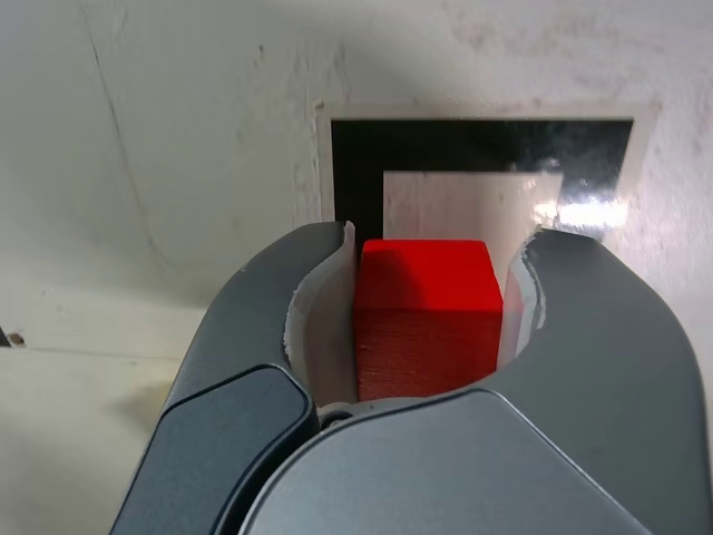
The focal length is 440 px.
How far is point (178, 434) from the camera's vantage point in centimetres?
6.5

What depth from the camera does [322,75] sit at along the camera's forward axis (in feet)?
0.461

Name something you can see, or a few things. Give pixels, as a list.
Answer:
- red cube (427, 312)

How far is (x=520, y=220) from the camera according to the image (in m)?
0.156

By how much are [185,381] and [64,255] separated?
151 millimetres

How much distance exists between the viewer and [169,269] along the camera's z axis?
18.3 centimetres

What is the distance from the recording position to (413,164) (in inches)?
5.94

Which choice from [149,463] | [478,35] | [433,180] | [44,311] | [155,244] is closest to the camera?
[149,463]

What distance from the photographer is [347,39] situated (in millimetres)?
135

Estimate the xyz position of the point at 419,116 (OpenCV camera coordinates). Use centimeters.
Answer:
(2.2, -5.0, 14.3)

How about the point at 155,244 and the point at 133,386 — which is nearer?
the point at 155,244

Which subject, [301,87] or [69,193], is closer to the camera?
[301,87]

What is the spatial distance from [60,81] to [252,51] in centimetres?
7.1

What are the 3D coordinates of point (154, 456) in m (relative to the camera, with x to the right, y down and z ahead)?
(-0.029, 0.027, 0.063)

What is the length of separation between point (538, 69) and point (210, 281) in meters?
0.145

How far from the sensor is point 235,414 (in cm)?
6.7

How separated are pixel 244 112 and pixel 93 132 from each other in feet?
0.195

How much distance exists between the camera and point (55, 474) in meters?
0.267
